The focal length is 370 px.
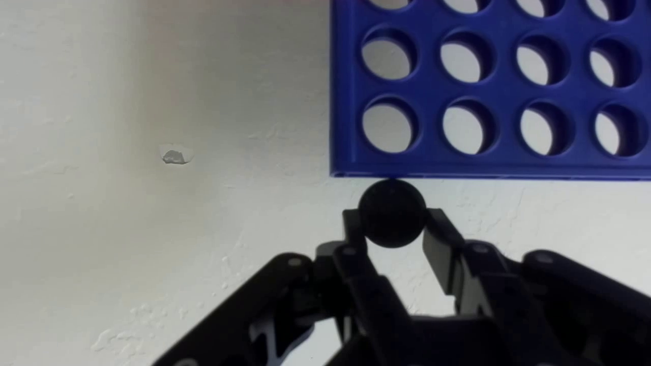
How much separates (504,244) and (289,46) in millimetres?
231

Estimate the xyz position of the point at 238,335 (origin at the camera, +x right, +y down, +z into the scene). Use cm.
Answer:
(-2.1, 3.6, 8.8)

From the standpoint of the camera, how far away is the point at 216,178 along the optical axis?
0.23 metres

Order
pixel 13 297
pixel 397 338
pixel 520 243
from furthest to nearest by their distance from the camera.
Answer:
pixel 520 243
pixel 13 297
pixel 397 338

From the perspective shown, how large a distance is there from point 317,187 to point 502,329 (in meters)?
0.18

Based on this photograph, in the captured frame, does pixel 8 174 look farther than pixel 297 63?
No

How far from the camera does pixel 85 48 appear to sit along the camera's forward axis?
21.6 cm

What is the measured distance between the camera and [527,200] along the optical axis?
320 mm

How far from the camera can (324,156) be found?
256 millimetres

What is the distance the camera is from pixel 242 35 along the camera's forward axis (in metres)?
0.24

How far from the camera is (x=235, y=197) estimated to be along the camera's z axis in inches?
9.28

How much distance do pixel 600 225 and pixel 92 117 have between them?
1.356ft

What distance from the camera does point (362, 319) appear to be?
8.7 centimetres

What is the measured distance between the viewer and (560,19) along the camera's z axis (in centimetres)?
16.8

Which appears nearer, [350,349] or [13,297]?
[350,349]

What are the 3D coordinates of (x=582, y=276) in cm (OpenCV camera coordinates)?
(7.5, 2.7, 11.0)

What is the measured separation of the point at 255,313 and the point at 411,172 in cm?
8.8
